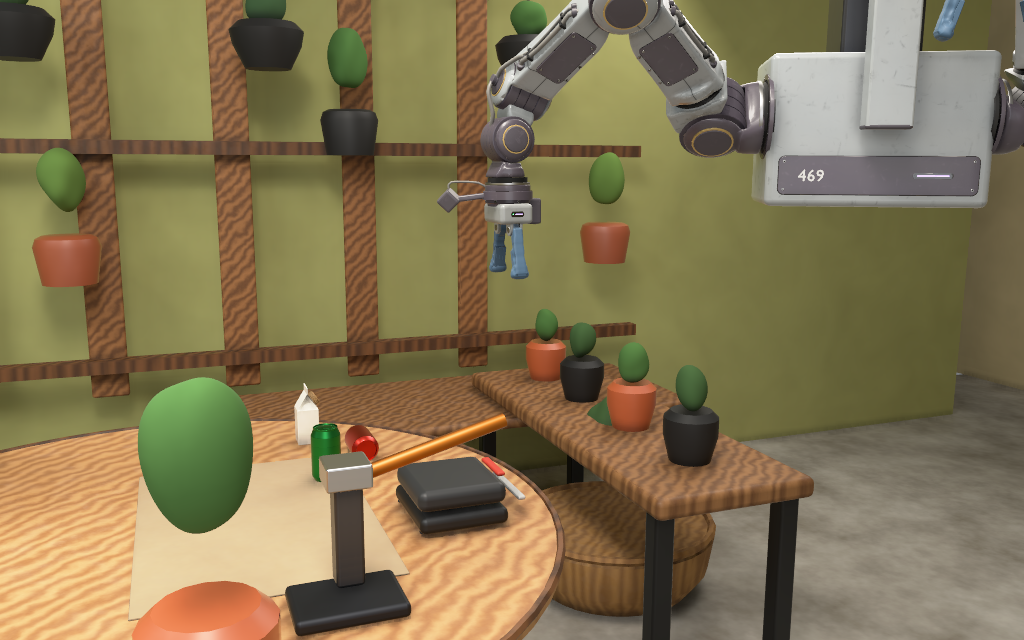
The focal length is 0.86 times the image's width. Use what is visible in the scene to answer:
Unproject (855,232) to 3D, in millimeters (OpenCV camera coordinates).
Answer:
(1803, -459, 4626)

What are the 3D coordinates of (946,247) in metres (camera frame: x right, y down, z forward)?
(2.403, -0.401, 4.872)

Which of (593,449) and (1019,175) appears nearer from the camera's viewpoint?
(593,449)

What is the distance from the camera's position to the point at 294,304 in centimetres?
363.3

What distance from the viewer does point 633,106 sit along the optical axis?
4041 millimetres

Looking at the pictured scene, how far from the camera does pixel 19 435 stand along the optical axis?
3.341m

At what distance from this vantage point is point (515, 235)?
1210 millimetres

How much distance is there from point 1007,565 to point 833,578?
0.675 metres

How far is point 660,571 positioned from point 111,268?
224.7 centimetres

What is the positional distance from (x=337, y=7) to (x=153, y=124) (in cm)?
82.8

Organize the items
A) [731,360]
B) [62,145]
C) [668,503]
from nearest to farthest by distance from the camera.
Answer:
[668,503] → [62,145] → [731,360]

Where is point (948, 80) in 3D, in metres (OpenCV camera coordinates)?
(0.583, -0.320, 1.177)

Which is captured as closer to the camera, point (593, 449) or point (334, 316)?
point (593, 449)

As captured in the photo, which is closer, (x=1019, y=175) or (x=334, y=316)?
(x=334, y=316)

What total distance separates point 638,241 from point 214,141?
1.949m

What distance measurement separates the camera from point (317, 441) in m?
1.721

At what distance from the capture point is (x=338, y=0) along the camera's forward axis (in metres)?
3.377

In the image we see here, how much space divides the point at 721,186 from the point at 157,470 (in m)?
3.729

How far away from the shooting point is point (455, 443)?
1302 millimetres

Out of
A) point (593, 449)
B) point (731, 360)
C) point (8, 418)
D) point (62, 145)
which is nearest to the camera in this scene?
point (593, 449)

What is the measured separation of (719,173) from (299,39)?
83.51 inches

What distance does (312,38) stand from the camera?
11.437ft

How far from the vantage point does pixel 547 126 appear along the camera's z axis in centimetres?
390.5
